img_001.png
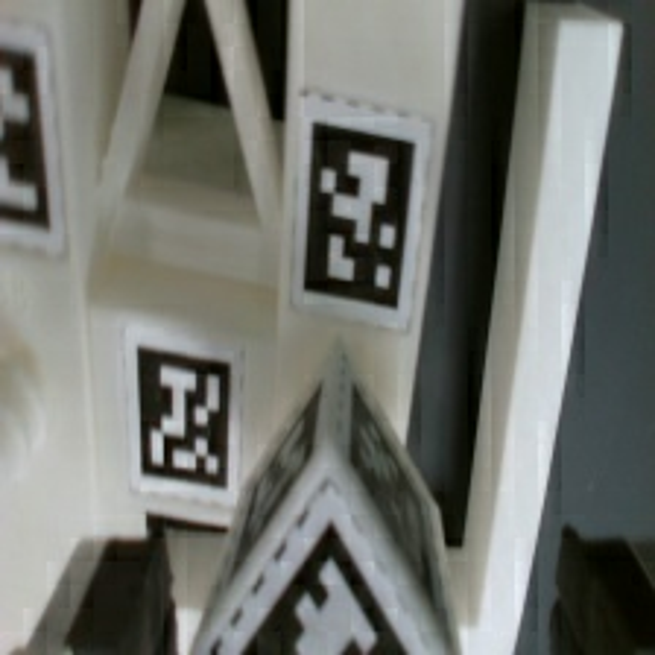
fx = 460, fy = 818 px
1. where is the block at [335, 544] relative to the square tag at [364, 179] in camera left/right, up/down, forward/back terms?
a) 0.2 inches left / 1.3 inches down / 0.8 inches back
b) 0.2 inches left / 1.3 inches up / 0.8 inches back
a) 0.2 inches left / 1.3 inches down / 0.8 inches back
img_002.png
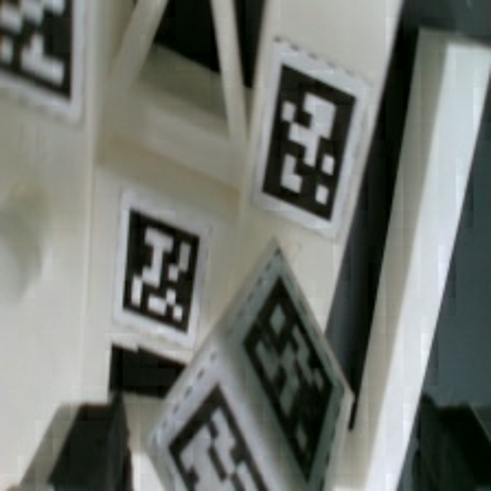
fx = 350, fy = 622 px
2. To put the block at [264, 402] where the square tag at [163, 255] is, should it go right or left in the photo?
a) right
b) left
b) left
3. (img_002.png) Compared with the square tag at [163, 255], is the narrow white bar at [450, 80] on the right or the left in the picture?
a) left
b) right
b) right
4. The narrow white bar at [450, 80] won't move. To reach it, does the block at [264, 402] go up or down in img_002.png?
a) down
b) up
b) up
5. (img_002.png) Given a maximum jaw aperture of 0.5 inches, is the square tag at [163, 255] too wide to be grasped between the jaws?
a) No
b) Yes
b) Yes
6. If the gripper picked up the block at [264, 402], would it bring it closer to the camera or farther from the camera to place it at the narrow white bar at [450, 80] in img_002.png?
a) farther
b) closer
a) farther
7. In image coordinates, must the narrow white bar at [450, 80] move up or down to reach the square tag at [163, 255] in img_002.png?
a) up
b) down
b) down
